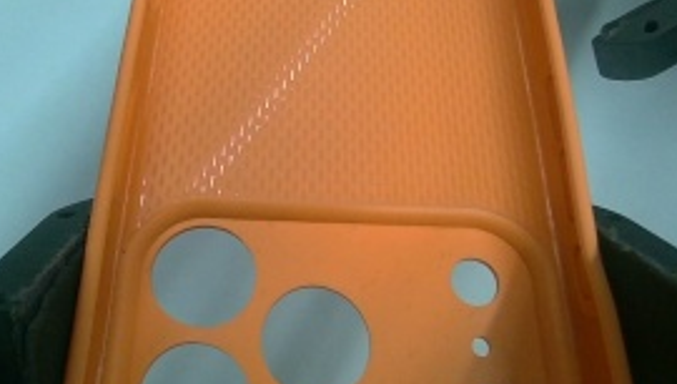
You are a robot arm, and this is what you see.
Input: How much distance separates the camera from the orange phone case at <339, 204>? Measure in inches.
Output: 3.5
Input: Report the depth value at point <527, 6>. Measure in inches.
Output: 4.3
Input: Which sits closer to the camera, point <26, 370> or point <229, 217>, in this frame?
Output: point <26, 370>
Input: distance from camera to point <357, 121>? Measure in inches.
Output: 3.8
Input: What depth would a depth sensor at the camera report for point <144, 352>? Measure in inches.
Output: 3.1
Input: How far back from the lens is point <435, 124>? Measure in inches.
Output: 3.9
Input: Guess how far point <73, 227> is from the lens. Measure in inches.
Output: 3.0
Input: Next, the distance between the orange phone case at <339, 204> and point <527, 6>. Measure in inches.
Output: 2.2
